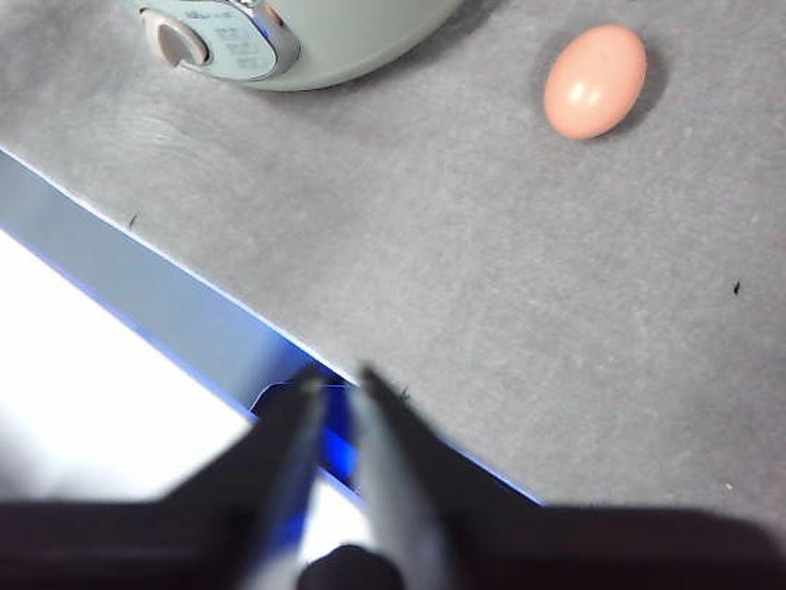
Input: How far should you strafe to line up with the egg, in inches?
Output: 4.8 inches to the right
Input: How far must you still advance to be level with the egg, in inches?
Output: ~7.8 inches
